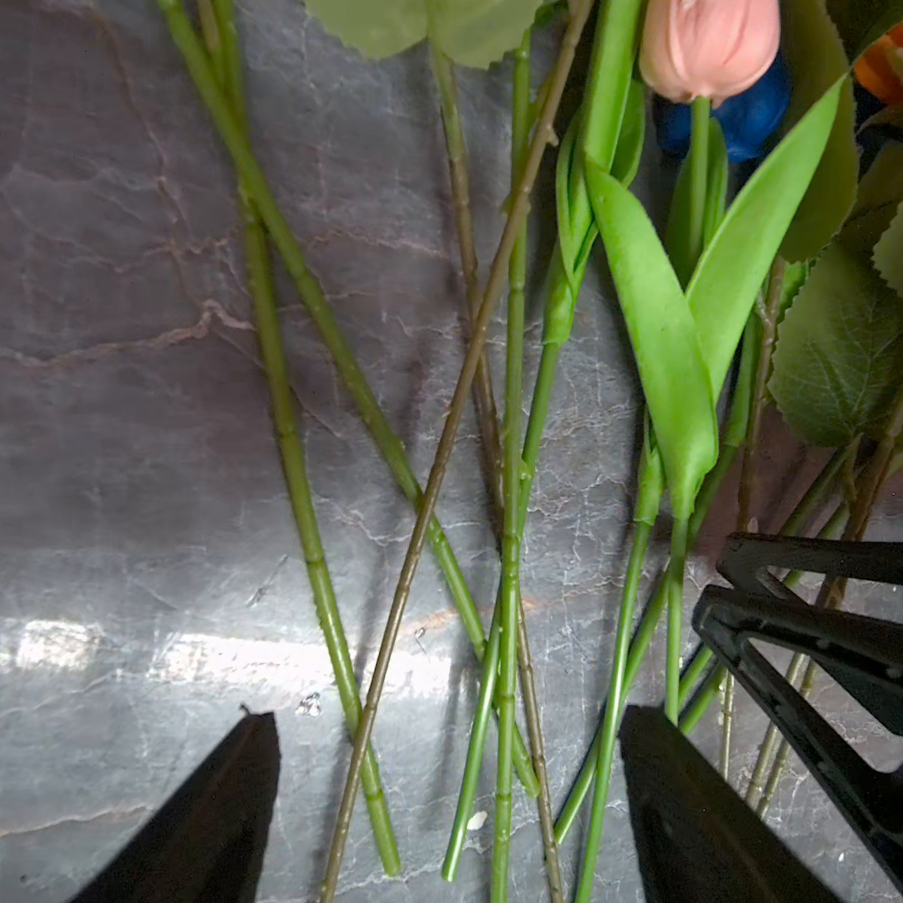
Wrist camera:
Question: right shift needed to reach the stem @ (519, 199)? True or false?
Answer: true

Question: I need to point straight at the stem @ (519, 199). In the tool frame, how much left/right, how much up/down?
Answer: right by 1.8 cm / up by 8.2 cm

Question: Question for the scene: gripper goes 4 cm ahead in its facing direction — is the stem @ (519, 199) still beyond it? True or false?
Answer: true

